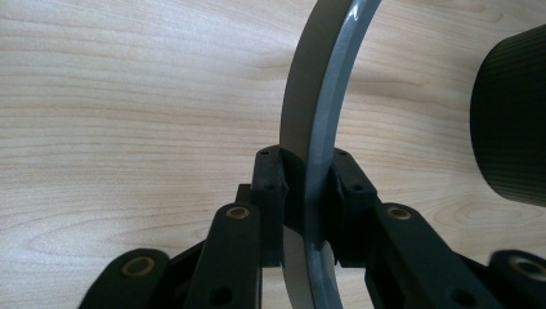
[request] Looking from the camera, how much further away is point (500, 31) than point (120, 168)?
[reply] approximately 145 mm
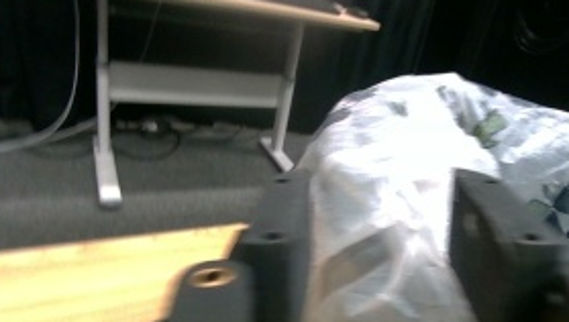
[request] Looking from the camera, how much further away is point (231, 117) than point (7, 125)?
[reply] approximately 341 mm
